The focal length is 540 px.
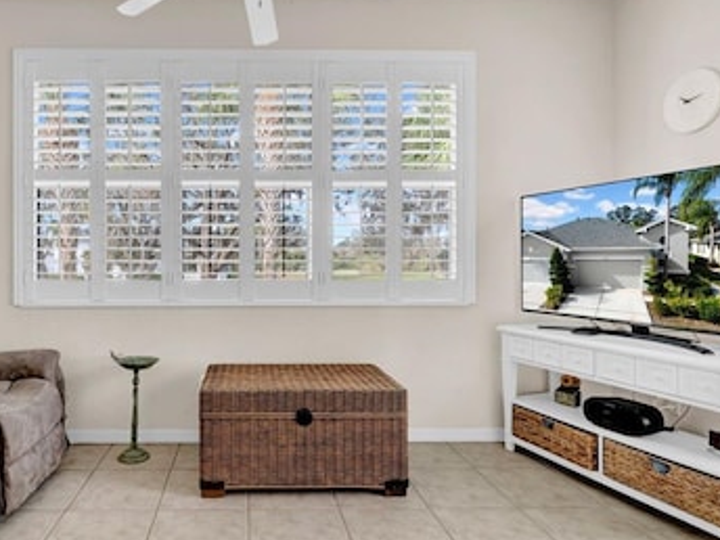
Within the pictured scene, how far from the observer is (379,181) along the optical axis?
3.53 metres

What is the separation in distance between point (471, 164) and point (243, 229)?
151cm

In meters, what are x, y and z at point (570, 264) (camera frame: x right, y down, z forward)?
(1.11, -0.03, 3.33)

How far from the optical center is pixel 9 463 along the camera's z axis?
83.8 inches

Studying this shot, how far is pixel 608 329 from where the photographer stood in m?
3.27

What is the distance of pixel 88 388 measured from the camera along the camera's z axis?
3128mm

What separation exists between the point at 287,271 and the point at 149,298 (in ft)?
2.91

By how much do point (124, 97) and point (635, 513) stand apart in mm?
3488

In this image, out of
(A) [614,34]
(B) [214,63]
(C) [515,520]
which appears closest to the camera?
(C) [515,520]

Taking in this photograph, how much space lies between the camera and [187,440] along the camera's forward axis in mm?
3279

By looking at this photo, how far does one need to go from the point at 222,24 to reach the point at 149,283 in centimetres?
170

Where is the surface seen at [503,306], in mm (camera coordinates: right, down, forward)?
(861, 232, 3756)

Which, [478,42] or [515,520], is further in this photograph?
[478,42]

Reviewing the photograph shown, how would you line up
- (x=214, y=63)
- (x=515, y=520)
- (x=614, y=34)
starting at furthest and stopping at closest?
(x=614, y=34)
(x=214, y=63)
(x=515, y=520)

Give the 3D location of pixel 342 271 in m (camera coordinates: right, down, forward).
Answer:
(-0.15, 0.00, 3.48)

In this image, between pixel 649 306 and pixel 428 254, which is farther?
pixel 428 254

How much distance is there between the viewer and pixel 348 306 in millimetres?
3498

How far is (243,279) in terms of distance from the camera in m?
3.33

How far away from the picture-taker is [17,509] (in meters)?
2.27

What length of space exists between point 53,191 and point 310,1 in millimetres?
2022

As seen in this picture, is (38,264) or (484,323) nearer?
(38,264)

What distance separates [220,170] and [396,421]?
1788 mm

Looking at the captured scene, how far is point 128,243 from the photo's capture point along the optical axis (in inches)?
125
